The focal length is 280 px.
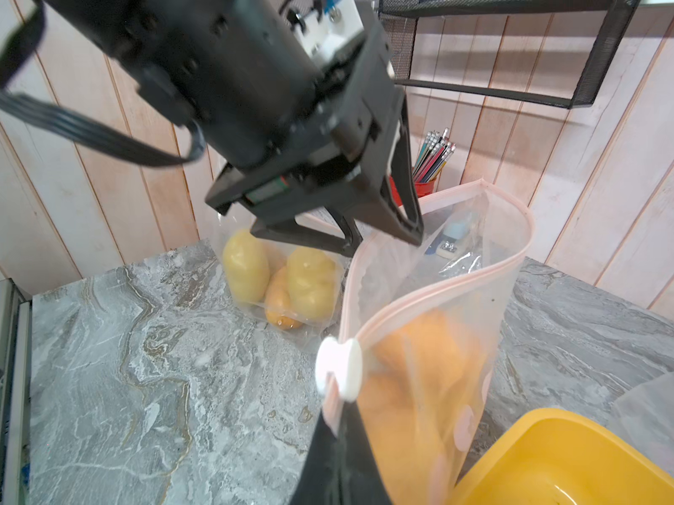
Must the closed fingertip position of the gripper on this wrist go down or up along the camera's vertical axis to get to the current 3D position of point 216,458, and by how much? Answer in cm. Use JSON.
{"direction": "down", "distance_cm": 12.6}

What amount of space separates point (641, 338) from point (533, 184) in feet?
0.895

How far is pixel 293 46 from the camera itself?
96 millimetres

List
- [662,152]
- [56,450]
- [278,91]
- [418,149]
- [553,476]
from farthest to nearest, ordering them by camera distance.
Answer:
[418,149] → [662,152] → [56,450] → [553,476] → [278,91]

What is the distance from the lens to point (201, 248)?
1.764 feet

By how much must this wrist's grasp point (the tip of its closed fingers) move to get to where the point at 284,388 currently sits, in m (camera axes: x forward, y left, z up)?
(0.222, 0.060, -0.092)

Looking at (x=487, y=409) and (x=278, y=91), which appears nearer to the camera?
(x=278, y=91)

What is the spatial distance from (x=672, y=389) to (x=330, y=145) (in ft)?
1.605

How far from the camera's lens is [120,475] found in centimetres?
24.9

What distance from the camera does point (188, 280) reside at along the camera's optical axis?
46.2 centimetres

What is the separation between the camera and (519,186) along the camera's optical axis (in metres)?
0.540

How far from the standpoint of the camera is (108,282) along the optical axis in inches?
17.83

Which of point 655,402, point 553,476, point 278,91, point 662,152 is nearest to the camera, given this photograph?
point 278,91

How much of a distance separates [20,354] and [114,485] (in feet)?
0.742

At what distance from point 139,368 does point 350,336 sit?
13.81 inches

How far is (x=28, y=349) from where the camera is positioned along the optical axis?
34.9 cm

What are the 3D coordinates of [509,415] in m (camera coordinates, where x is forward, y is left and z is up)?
(0.300, -0.184, -0.162)

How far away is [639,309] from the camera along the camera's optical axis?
43.8cm

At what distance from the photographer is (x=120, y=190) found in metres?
0.495

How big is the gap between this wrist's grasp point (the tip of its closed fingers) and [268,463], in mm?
218

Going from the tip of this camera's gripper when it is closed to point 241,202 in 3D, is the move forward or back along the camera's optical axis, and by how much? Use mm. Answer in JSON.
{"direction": "forward", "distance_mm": 37}

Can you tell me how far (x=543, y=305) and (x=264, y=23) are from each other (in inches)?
20.19

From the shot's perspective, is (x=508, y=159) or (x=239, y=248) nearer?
(x=239, y=248)

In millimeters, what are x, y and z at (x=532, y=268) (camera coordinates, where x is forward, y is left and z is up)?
(519, -363, -27)

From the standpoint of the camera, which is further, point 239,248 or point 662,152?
point 662,152

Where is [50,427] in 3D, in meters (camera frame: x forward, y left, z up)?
(0.279, 0.278, -0.159)

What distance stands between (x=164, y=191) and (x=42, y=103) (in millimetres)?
536
